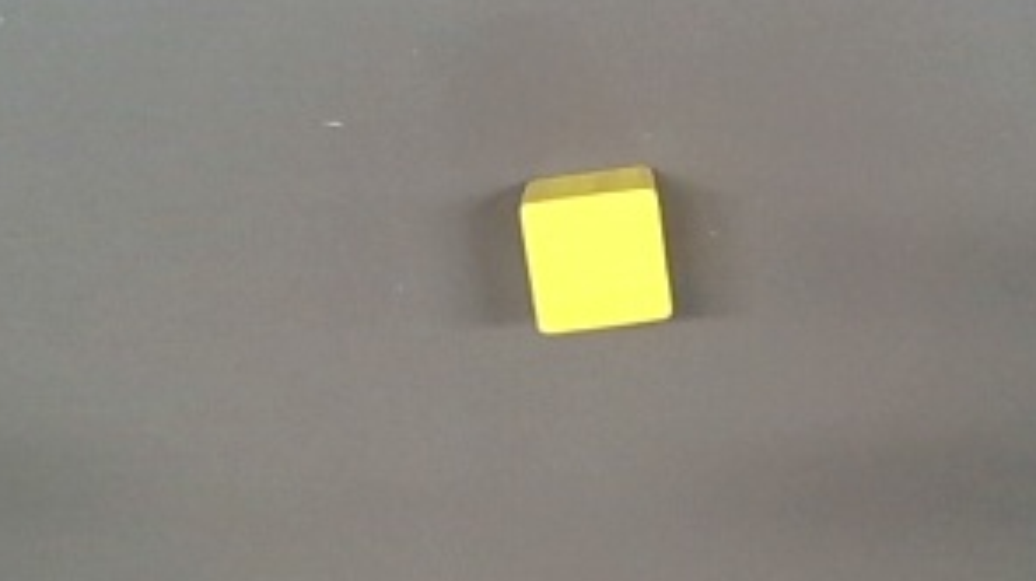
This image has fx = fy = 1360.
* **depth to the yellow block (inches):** 19
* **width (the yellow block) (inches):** 2
